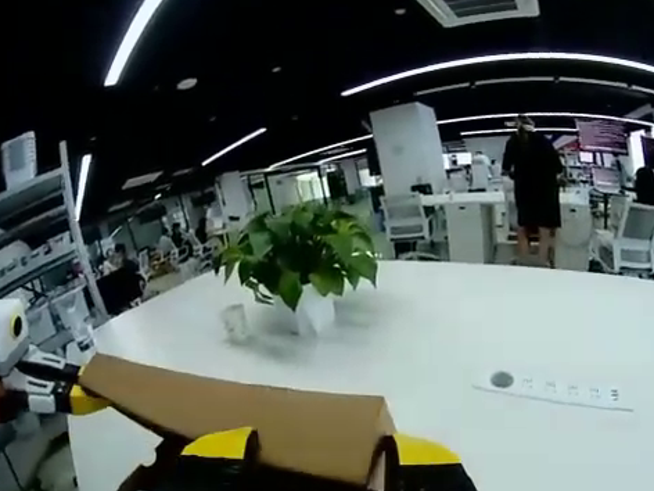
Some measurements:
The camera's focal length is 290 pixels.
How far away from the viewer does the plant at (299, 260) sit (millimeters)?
609 millimeters
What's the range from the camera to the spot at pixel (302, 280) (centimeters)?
60.0 centimeters
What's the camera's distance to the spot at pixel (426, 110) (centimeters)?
512.9 centimeters
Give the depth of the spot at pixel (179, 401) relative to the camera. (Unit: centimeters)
13.8 centimeters
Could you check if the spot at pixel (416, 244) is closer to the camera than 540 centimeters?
yes
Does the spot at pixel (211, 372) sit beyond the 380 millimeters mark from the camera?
yes
